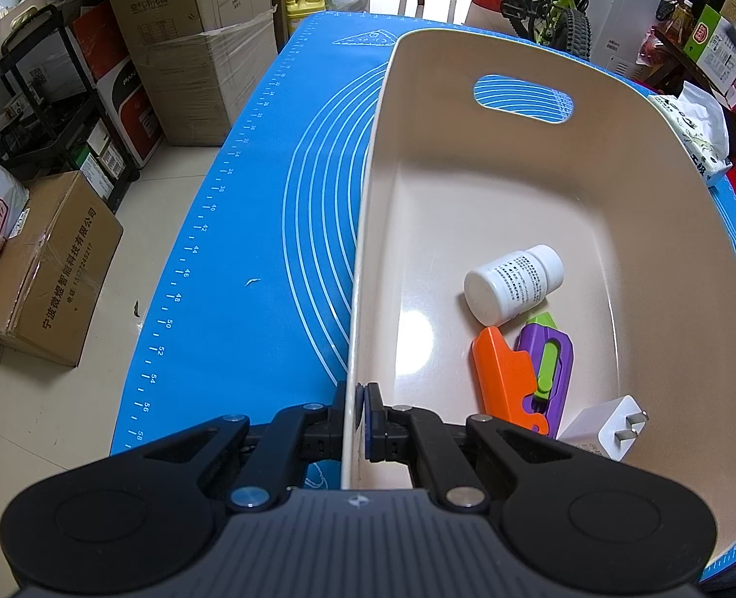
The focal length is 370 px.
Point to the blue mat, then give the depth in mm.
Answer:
(260, 237), 251 mm

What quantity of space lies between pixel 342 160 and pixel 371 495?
27.3cm

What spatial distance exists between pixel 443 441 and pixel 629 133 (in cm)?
27.4

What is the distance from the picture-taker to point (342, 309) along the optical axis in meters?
0.230

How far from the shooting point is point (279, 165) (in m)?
0.283

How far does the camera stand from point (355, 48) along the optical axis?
378 mm

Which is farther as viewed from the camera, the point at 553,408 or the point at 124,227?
the point at 124,227

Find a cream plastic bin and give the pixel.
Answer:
(373, 188)

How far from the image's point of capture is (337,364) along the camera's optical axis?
215 mm

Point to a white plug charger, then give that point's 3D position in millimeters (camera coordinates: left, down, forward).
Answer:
[604, 426], at (-125, 67, 156)

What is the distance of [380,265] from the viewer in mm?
228

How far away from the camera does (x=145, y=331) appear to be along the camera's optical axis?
0.713ft

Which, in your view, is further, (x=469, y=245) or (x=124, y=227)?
(x=124, y=227)

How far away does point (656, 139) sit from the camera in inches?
7.21

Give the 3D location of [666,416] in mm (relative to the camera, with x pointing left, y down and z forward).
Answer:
(-181, 70, 158)

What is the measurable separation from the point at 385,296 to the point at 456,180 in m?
0.124

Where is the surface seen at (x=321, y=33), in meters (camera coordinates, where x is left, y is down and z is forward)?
(0.062, -0.360, 0.398)

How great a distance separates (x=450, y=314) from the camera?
0.756 ft

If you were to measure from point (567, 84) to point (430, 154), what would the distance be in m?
0.125

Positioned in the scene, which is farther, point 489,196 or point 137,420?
point 489,196

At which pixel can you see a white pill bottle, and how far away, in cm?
(514, 284), 19.9 cm
